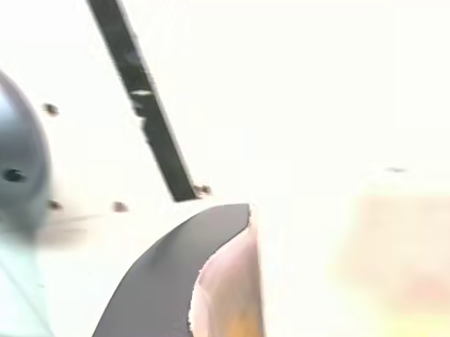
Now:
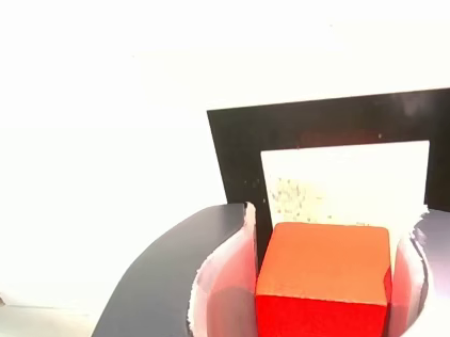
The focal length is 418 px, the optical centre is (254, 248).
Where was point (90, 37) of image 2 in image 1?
out of view
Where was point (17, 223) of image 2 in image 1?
[258, 77]
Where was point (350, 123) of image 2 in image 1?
out of view
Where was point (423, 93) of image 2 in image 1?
out of view
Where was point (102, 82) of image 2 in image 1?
out of view
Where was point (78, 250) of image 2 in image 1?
[319, 98]
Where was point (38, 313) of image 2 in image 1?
[250, 199]
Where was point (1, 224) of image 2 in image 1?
[239, 82]
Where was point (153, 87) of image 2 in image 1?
out of view
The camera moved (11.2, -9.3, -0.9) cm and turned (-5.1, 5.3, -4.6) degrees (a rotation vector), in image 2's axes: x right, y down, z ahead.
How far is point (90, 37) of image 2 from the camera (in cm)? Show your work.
Same point in image 1: out of view, so can't triangulate
Depth ≈ 14.7 cm
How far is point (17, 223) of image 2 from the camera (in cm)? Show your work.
Same point in image 1: (258, 77)
Lens distortion: small
Without the rotation = (258, 77) rotated by (5.1, -5.3, 4.6) degrees = (235, 31)
Disparity in x = 235 − 17 = 218 px
Pixels from centre = 235 − 254 = -19 px
Depth = (focal length × move right − pixels from centre × move ahead) ÷ disparity = (418 × 11.2 − (-19) × (-0.9)) ÷ 218 = (4681.6 − 17.1) ÷ 218 = 4664.5 ÷ 218 = 21.4 cm
